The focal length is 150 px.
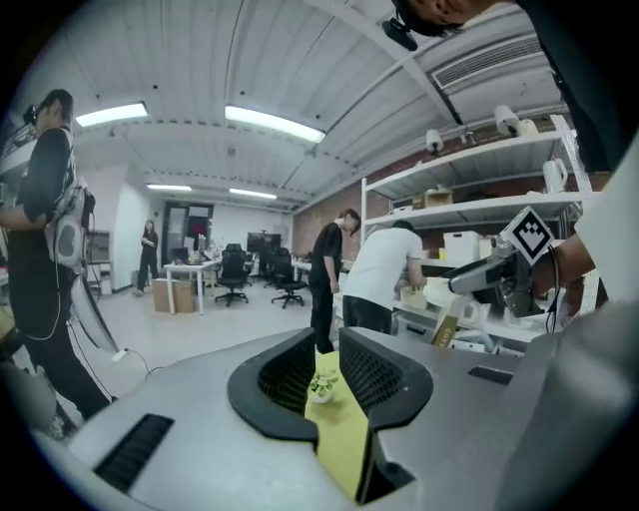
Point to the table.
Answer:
(339, 439)

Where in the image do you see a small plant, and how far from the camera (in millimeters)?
(322, 384), 277 millimeters

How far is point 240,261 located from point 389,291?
2.989 metres

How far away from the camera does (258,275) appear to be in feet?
17.059

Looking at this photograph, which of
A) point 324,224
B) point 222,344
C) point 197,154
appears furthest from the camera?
point 324,224

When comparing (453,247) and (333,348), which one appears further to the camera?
(333,348)

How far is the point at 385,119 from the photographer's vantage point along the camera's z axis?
5.191 feet

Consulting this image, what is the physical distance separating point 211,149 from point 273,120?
69.47 inches

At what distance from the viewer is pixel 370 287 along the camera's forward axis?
820mm

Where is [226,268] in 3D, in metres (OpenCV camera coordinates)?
(-1.975, 0.296, 2.747)

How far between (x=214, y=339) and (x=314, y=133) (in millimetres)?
2726

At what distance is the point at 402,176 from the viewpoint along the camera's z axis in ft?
4.347

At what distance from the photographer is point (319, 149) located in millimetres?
2411

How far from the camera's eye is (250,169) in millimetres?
2995

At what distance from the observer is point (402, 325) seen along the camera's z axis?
1.270 m

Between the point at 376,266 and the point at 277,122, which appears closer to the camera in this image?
the point at 376,266

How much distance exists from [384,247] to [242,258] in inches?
115.77

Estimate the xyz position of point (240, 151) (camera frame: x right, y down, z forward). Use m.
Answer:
(-1.575, -1.949, 2.310)

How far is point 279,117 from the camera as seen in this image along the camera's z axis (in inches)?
50.99
